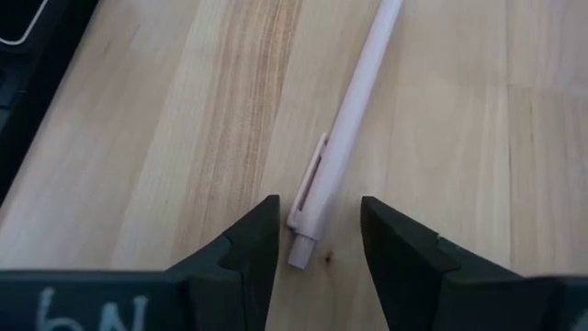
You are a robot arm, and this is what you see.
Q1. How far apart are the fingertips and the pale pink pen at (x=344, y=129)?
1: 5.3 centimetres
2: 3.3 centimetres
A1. 2

